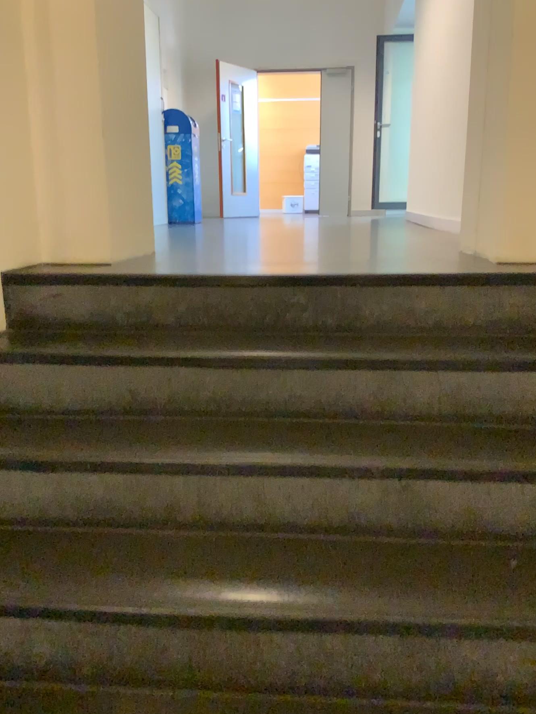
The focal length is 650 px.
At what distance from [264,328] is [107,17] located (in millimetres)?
1256

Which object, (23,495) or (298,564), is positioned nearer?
(298,564)

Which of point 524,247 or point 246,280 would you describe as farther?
point 524,247

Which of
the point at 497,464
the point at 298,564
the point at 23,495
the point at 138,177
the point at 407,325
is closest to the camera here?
the point at 298,564

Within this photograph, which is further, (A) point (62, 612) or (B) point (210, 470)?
(B) point (210, 470)

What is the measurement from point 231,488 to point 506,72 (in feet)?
5.04

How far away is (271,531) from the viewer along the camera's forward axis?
4.50 ft

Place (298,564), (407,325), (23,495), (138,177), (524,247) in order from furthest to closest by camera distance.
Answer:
(138,177)
(524,247)
(407,325)
(23,495)
(298,564)

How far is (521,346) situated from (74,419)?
45.1 inches

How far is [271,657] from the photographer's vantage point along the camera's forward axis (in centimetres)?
117

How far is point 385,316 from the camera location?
5.94 feet

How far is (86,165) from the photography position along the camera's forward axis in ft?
6.73

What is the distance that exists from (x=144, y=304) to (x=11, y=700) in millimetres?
1055

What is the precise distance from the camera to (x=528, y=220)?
6.36 feet

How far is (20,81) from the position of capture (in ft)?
6.33

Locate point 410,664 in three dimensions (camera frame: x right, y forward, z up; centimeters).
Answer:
(25, 115, -54)

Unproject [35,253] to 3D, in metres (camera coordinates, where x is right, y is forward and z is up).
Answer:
(-0.75, 2.08, 0.33)

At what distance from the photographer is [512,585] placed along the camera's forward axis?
119cm

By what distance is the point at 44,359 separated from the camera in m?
1.67

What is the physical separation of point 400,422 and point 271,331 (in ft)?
1.53

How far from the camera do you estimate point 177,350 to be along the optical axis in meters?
1.66

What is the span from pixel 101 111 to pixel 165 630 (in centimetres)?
163

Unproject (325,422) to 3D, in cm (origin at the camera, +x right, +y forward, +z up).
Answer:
(14, 155, -16)
